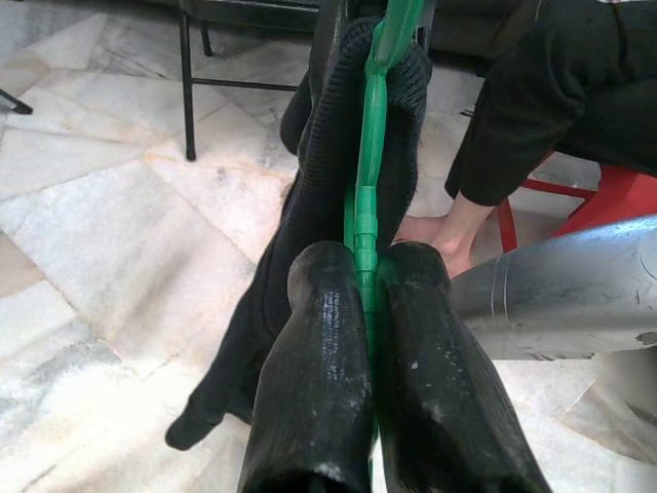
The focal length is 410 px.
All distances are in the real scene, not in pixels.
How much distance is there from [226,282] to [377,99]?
821 millimetres

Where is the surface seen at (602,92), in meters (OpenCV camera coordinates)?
(0.378, -0.216, 0.557)

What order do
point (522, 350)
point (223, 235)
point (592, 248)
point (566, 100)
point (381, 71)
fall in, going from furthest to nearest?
point (223, 235) > point (566, 100) > point (522, 350) > point (592, 248) > point (381, 71)

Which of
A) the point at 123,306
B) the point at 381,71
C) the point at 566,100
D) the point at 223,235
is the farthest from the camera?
the point at 223,235

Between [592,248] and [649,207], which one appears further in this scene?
[649,207]

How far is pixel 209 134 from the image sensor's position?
1.060 meters

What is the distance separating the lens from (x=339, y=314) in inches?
2.59

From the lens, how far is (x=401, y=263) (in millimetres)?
83

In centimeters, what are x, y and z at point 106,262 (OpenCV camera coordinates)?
(-45.3, 2.6, 83.8)

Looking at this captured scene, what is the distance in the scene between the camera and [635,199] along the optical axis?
628 mm

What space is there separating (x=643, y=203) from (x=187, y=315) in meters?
0.815

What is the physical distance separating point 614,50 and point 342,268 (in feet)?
2.090

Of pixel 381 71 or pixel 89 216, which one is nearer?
pixel 381 71

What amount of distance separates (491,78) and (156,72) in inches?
36.22

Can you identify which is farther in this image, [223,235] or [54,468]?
[223,235]

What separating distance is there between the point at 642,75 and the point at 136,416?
3.059 ft

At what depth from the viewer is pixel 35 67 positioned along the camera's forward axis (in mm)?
1070

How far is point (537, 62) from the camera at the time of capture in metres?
0.545

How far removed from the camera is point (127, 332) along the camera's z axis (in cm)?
77.7

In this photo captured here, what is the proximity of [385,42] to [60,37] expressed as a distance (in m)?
1.414

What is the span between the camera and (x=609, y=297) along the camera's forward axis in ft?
0.837

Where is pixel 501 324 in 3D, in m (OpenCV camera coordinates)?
(0.136, 0.058, 0.319)

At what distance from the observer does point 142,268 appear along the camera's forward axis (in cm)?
84.6
